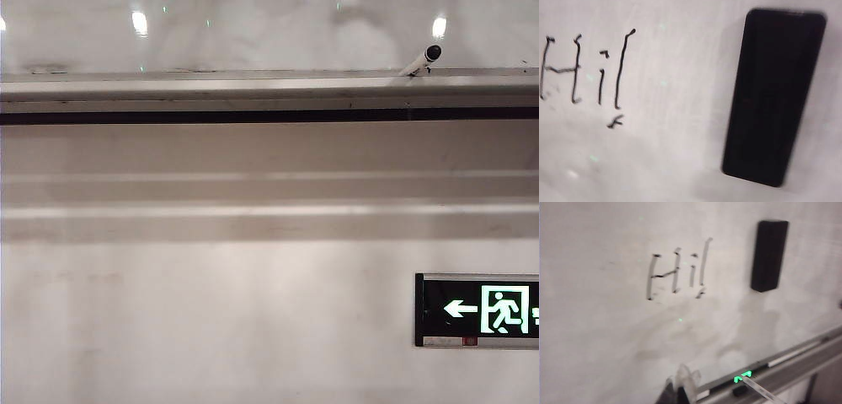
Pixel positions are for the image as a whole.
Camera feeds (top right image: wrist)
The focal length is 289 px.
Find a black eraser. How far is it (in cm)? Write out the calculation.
Location: (774, 96)
Endpoints: (749, 181), (788, 10)
Size in the image = sqrt((788 - 749)^2 + (181 - 10)^2) = 175 px
True size ≈ 12.5 cm
Depth = focal length * true size / size in the image = 289 * 12.5 / 175 = 20.6 cm
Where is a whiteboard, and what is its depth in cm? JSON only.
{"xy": [667, 173], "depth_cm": 28.7}
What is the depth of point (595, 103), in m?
0.291
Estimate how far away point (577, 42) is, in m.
0.276
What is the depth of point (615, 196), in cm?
32.1
